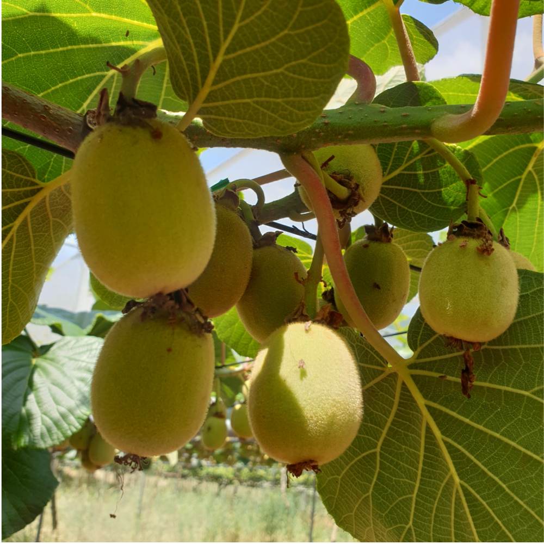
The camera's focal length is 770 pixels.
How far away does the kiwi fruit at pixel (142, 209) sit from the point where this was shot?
approximately 25.4 centimetres
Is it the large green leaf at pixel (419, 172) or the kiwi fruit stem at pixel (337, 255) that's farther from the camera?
the large green leaf
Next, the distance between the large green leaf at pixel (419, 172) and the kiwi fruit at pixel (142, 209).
approximately 20.6 centimetres
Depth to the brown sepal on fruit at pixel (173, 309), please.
approximately 29.3 centimetres
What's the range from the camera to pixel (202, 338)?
approximately 29.4 centimetres
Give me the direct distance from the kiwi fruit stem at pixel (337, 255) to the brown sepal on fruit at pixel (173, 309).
approximately 8.5 centimetres
